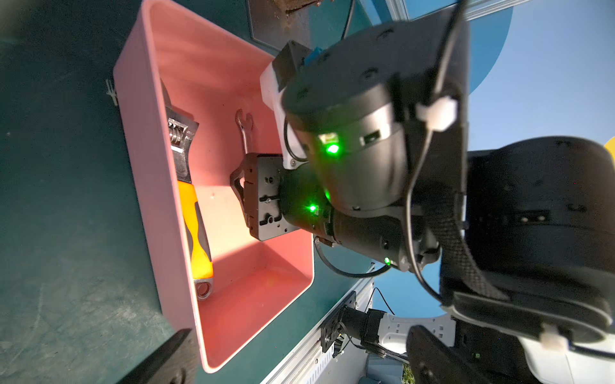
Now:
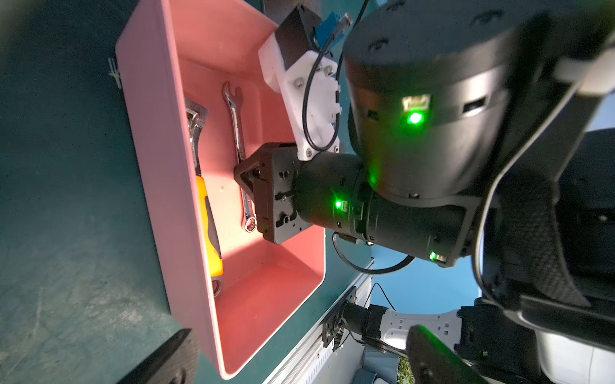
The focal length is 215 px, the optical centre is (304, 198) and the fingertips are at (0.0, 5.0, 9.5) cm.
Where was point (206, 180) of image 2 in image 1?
[196, 187]
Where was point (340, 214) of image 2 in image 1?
[313, 217]
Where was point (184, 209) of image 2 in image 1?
[169, 210]
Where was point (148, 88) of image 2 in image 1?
[139, 104]
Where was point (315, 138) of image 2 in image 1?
[298, 150]
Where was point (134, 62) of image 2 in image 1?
[127, 83]
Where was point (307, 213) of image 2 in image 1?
[290, 216]
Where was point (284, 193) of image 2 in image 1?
[270, 196]
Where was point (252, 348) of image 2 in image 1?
[238, 345]
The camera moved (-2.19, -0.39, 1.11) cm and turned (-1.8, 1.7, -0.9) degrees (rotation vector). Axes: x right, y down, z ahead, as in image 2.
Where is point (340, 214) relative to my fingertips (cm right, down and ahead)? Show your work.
Match in image 1: (313, 217)
Lens distortion: small
Corrected for the turn = (313, 217) rotated by (1.8, -1.7, 0.9) degrees = (306, 210)
Shift in x = 306 - 340 = -34 px
Pixels from centre = 306 - 304 = 2 px
Depth = (focal length * move right - pixels from centre * move ahead) / shift = (215 * (-2.19) - 2 * 1.11) / (-34) = (-470.85 - 2.22) / (-34) = -473.07 / (-34) = 13.9 cm
Right of the camera = (x - centre x) * depth / focal length = (340 - 304) * 13.9 / 215 = 2.3 cm
Down from the camera = (y - centre y) * depth / focal length = (214 - 198) * 13.9 / 215 = 1.0 cm
From the fingertips = (right, down, depth) - fingertips = (2.3, 1.0, 13.9) - (0.0, 5.0, 9.5) = (2.3, -4.0, 4.4) cm
Is that point where the fingertips would close? no
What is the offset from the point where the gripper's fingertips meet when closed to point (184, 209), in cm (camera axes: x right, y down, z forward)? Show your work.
Match in image 1: (169, 210)
Lens distortion: small
Corrected for the turn = (169, 210) rotated by (1.8, -1.7, 0.9) degrees = (160, 201)
Shift in x = 160 - 184 = -24 px
Pixels from centre = 160 - 304 = -144 px
Depth = (focal length * move right - pixels from centre * move ahead) / shift = (215 * (-2.19) - (-144) * 1.11) / (-24) = (-470.85 - (-159.84)) / (-24) = -311.01 / (-24) = 13.0 cm
Right of the camera = (x - centre x) * depth / focal length = (184 - 304) * 13.0 / 215 = -7.3 cm
Down from the camera = (y - centre y) * depth / focal length = (209 - 198) * 13.0 / 215 = 0.7 cm
From the fingertips = (right, down, depth) - fingertips = (-7.3, 0.7, 13.0) - (0.0, 5.0, 9.5) = (-7.3, -4.3, 3.5) cm
Is that point where the fingertips would close? no
